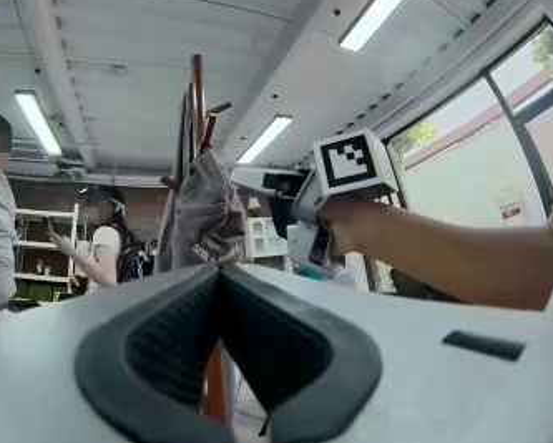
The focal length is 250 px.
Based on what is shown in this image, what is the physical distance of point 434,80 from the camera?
248.9 centimetres

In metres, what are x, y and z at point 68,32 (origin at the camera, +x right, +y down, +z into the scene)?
(-1.530, -1.339, 1.088)

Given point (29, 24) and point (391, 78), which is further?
point (391, 78)

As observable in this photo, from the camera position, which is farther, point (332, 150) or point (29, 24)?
point (29, 24)

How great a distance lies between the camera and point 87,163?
3.012 metres

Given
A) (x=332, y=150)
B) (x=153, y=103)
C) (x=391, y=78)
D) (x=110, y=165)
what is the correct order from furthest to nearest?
(x=110, y=165) → (x=391, y=78) → (x=153, y=103) → (x=332, y=150)

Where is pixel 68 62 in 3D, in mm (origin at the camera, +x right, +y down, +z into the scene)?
(-1747, -1268, 1356)

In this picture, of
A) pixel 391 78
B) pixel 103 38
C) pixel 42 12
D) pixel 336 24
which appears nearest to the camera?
pixel 42 12

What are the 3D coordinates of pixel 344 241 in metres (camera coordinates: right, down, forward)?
(0.077, 0.024, 0.296)

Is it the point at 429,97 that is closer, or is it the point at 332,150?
the point at 332,150

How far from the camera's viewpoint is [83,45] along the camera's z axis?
4.124ft

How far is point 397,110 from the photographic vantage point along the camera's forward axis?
118.48 inches

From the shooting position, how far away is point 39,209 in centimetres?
287.7

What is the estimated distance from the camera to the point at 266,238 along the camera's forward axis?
4242 mm

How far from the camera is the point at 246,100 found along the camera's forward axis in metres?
2.424

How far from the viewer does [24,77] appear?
1.314m

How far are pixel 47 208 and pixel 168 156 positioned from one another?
214.8 centimetres

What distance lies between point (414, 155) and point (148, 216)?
13.318 ft

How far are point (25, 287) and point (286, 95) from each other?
4073 millimetres

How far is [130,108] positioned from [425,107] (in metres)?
3.644

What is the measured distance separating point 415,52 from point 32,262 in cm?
549.6

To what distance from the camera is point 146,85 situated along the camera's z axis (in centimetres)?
193.1

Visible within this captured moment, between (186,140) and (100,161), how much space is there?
3.825 meters
